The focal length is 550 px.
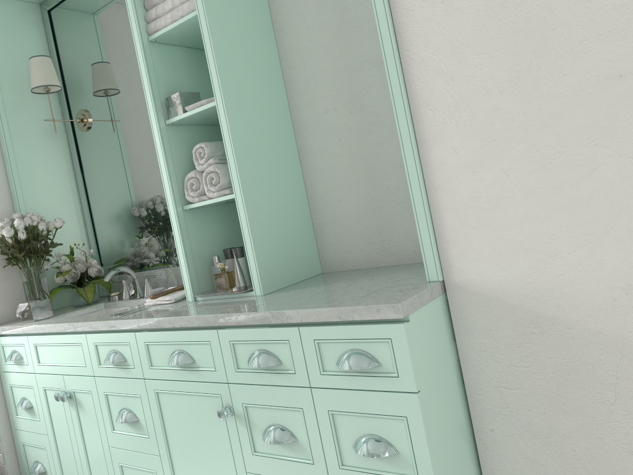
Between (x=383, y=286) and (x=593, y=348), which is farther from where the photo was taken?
(x=383, y=286)

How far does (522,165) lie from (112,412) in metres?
2.17

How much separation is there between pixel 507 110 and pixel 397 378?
88 centimetres

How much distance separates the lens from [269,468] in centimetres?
203

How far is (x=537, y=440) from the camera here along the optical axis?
5.70ft

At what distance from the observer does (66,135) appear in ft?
12.5

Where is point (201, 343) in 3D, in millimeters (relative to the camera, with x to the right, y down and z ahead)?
(-453, 510, 2163)

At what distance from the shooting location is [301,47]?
2575 millimetres

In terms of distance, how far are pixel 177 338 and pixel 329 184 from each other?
969mm

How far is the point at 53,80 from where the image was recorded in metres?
3.46

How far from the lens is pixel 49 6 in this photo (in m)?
3.72

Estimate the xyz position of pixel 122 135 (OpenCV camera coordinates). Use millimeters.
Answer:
(-1223, -500, 3455)

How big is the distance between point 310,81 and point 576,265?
1.47 meters

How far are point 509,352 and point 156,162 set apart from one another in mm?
2333

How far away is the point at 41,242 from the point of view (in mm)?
3305

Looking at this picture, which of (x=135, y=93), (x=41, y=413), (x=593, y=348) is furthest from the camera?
(x=135, y=93)

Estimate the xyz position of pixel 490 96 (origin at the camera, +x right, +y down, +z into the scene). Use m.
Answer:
(0.53, -0.36, 1.68)

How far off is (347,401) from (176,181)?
1.37 m

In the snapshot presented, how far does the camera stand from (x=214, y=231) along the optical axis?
109 inches

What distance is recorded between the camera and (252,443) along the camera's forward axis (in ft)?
6.80

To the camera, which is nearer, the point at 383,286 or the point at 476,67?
the point at 476,67

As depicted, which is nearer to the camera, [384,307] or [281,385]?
[384,307]

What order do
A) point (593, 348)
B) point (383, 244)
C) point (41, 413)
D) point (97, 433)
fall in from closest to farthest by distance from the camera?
1. point (593, 348)
2. point (383, 244)
3. point (97, 433)
4. point (41, 413)
